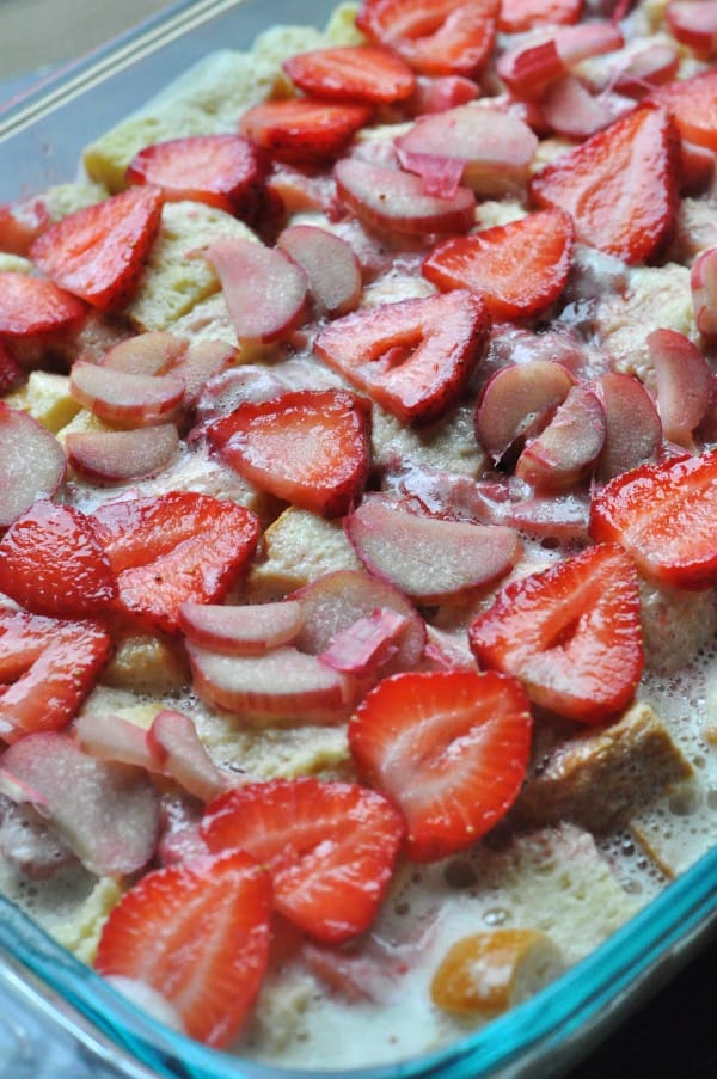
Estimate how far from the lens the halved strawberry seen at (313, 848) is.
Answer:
12 inches
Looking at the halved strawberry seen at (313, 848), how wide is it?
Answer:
1 inch
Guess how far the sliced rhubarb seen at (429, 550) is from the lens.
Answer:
14 inches
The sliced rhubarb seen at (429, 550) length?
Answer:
1 inch
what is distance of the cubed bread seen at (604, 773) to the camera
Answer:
13 inches
